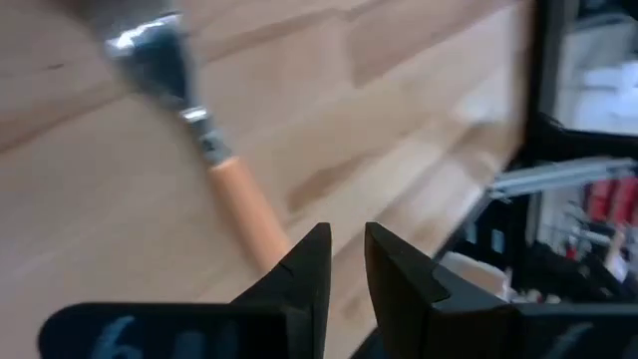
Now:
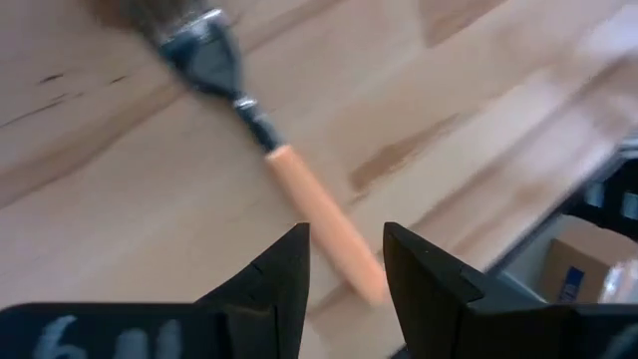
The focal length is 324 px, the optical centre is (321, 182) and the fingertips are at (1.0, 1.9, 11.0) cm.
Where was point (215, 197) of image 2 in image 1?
[153, 207]
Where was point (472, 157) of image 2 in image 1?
[381, 193]
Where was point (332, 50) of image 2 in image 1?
[277, 76]
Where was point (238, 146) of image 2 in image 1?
[183, 155]
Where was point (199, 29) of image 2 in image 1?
[157, 32]
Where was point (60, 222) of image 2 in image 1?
out of view
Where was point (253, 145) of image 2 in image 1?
[199, 156]
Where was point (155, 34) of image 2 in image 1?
[107, 26]
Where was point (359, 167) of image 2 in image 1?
[295, 189]
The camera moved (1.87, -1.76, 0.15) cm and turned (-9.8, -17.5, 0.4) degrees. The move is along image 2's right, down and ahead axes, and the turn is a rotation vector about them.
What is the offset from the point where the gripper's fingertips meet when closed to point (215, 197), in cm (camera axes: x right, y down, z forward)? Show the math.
Same point in image 1: (153, 207)
Lens distortion: small
Without the rotation = (153, 207) rotated by (9.8, 17.5, -0.4) degrees = (264, 152)
Parallax in x = 264 - 215 = 49 px
Pixels from centre = 264 - 321 = -57 px
Depth = (focal length * move right - pixels from centre * move ahead) / parallax = (324 * 1.87 - (-57) * 0.15) / 49 = (605.88 - (-8.55)) / 49 = 614.43 / 49 = 12.5 cm
Right of the camera = (x - centre x) * depth / focal length = (215 - 321) * 12.5 / 324 = -4.1 cm
Down from the camera = (y - centre y) * depth / focal length = (197 - 182) * 12.5 / 324 = 0.6 cm
From the fingertips = (right, down, depth) - fingertips = (-4.1, 0.6, 12.5) - (1.0, 1.9, 11.0) = (-5.1, -1.3, 1.5) cm
Between the fingers? no
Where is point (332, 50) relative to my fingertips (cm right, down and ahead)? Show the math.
Same point in image 1: (277, 76)
Lens distortion: small
Without the rotation = (277, 76) rotated by (9.8, 17.5, -0.4) degrees = (376, 9)
Parallax in x = 376 - 332 = 44 px
Pixels from centre = 376 - 321 = 55 px
Depth = (focal length * move right - pixels from centre * move ahead) / parallax = (324 * 1.87 - 55 * 0.15) / 44 = (605.88 - 8.25) / 44 = 597.63 / 44 = 13.6 cm
Right of the camera = (x - centre x) * depth / focal length = (332 - 321) * 13.6 / 324 = 0.5 cm
Down from the camera = (y - centre y) * depth / focal length = (50 - 182) * 13.6 / 324 = -5.5 cm
From the fingertips = (right, down, depth) - fingertips = (0.5, -5.5, 13.6) - (1.0, 1.9, 11.0) = (-0.5, -7.4, 2.6) cm
Between the fingers? no
